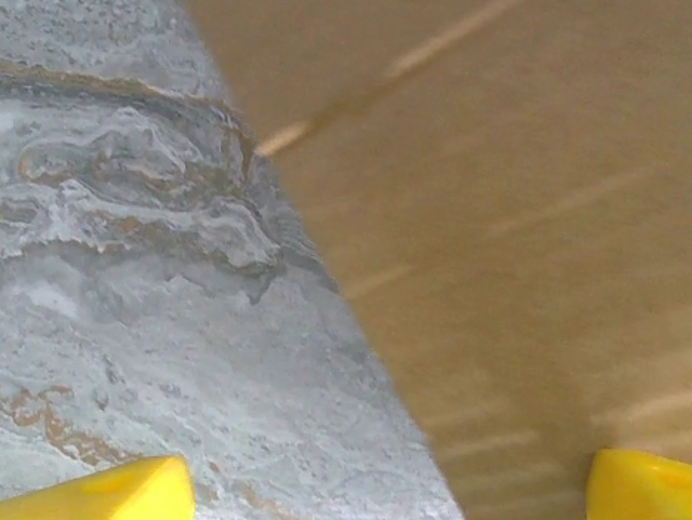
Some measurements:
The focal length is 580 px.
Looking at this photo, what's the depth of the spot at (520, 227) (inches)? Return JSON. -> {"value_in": 2.9}
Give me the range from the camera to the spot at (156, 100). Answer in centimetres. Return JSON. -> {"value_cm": 20.8}
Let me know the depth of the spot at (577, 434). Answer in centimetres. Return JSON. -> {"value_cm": 8.5}
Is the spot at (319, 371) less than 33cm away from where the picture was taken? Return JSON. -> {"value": true}
